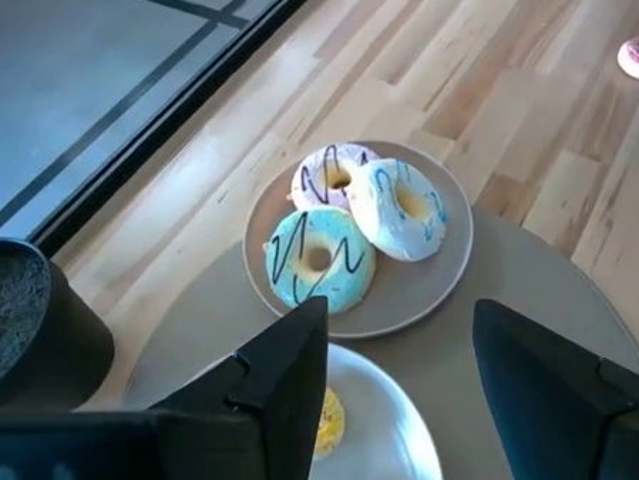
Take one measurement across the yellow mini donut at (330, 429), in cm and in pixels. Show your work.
Real size ≈ 3.7 cm
Edges: (325, 457), (337, 398)
Apparent size = √((337 - 325)² + (457 - 398)²) = 60 px
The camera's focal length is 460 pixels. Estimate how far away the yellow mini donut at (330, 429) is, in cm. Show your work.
Distance = focal length × real size / apparent size = 460 × 3.7 / 60 = 28.4 cm
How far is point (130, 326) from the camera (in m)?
0.382
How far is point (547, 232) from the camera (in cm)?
37.5
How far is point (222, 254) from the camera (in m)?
0.406
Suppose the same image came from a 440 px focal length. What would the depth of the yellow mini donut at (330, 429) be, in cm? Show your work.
Distance = focal length × real size / apparent size = 440 × 3.7 / 60 = 27.1 cm
